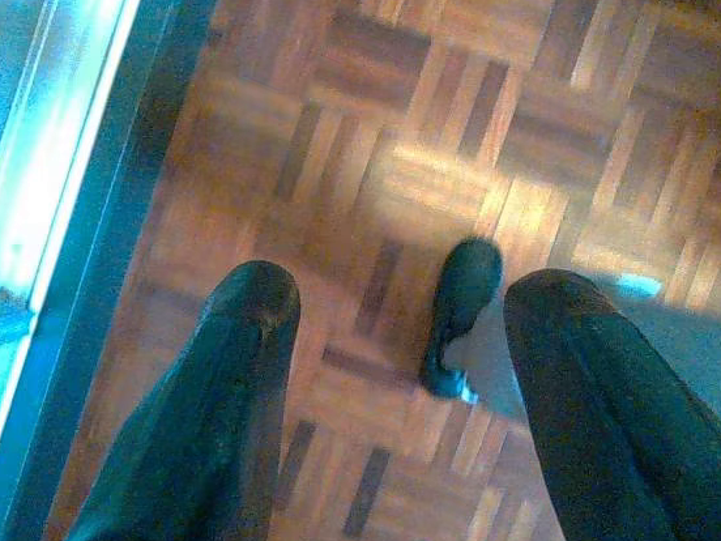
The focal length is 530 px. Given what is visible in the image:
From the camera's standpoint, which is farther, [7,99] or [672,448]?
[7,99]

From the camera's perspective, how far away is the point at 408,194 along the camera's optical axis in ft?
2.07

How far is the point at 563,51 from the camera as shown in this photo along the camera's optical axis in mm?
609

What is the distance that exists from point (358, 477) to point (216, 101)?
49.5cm

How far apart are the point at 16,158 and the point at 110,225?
11.7 centimetres

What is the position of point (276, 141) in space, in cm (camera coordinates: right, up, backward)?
(-10.2, 15.5, -64.0)

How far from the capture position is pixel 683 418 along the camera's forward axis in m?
0.06

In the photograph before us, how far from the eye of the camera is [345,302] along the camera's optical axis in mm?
644

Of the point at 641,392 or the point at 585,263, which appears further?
the point at 585,263

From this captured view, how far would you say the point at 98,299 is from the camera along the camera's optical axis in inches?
24.45

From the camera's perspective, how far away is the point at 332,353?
0.65 m

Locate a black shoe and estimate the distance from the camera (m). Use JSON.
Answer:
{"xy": [459, 310], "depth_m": 0.589}

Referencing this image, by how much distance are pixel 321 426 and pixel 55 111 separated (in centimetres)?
45.3

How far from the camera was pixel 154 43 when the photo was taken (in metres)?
0.56

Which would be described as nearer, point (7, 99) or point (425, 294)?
point (7, 99)

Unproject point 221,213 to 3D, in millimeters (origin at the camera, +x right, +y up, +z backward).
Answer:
(-169, 69, -646)

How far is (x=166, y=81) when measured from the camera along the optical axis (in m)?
0.60

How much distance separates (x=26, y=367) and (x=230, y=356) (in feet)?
1.98
